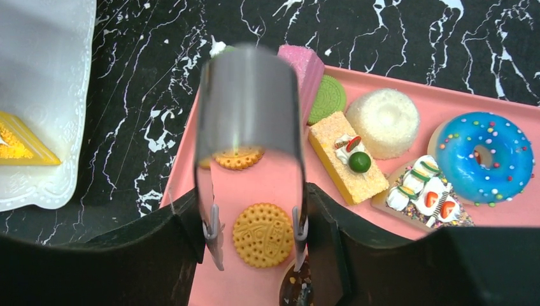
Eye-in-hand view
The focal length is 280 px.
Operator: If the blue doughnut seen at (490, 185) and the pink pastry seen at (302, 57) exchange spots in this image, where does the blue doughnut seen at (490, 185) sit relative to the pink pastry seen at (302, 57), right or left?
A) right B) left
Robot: B
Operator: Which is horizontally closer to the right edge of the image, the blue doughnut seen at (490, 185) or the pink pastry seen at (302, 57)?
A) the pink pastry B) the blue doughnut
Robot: B
